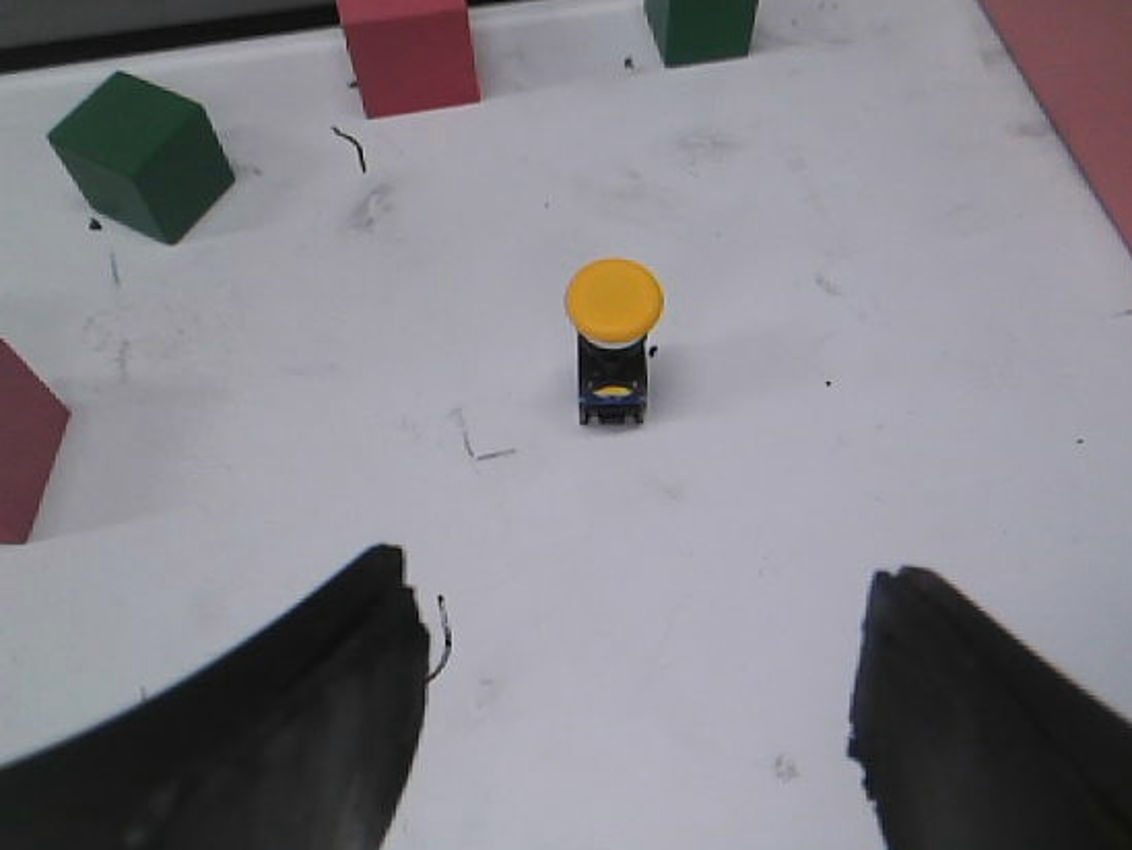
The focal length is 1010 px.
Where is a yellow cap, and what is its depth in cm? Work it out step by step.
Location: (615, 296)
Edge pixels: (566, 301), (662, 301)
Size in the image = 662 - 566 = 96 px
Real size: about 3.7 cm
Distance = focal length * real size / size in the image = 1010 * 3.7 / 96 = 38.9 cm
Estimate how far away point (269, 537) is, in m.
0.40
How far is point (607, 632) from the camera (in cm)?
39.0
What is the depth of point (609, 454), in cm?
43.1
